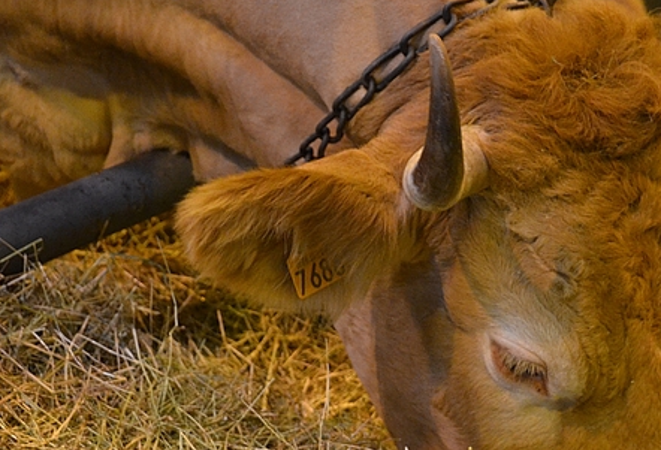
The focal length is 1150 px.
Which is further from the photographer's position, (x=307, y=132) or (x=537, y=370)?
(x=307, y=132)

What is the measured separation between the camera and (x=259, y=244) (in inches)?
88.5

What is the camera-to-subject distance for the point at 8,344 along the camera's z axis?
285 cm

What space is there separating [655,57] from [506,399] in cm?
77

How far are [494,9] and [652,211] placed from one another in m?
0.56

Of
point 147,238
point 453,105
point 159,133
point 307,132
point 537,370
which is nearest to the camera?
point 453,105

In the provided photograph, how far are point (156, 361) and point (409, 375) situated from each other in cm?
77

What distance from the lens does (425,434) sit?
104 inches

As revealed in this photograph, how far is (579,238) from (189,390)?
1.21 metres

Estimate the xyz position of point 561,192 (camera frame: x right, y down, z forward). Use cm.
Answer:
(44, -6, 220)

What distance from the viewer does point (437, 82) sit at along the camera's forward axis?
74.7 inches

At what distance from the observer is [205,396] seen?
2965mm

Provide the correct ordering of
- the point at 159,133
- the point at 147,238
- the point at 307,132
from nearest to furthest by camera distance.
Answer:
the point at 307,132, the point at 159,133, the point at 147,238

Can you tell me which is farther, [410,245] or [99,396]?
[99,396]

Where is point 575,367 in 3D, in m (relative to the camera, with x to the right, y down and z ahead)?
(0.48, 0.28, 2.26)

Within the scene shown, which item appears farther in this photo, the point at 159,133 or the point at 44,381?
the point at 159,133

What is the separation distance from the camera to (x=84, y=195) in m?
3.19

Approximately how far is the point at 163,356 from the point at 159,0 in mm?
936

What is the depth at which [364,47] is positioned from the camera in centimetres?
254

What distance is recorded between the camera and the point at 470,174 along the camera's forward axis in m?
2.13

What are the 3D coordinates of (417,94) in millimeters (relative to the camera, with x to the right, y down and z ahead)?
(184, -273, 2421)

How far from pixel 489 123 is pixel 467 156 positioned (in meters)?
0.13

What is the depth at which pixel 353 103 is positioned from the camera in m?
2.51
